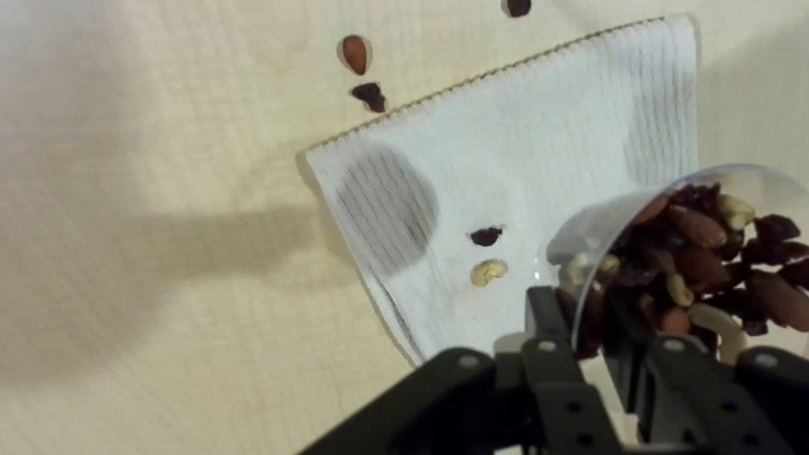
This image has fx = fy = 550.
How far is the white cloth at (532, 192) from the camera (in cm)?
34.1
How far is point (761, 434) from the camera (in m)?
0.091
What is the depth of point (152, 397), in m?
0.374
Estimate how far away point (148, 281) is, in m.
0.329
